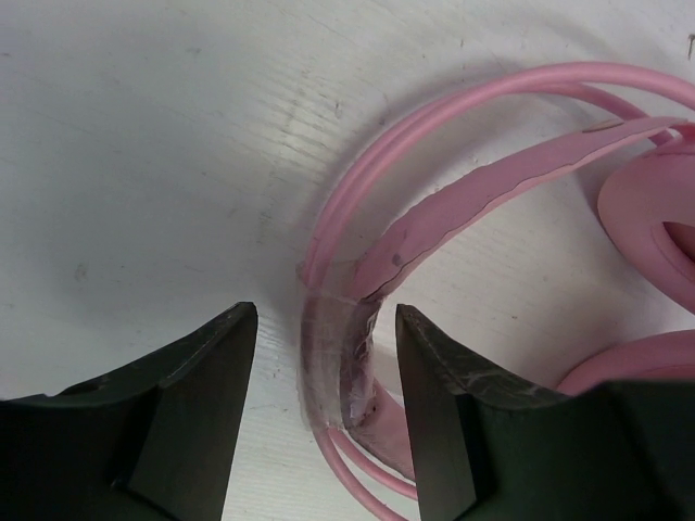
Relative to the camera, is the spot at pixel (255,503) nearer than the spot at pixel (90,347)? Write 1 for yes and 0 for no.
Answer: 0
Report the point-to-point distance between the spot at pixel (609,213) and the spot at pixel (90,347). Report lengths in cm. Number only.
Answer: 21.5
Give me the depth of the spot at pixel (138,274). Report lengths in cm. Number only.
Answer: 15.3
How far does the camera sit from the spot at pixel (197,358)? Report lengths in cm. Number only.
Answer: 9.5
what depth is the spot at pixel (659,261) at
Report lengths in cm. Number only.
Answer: 18.4
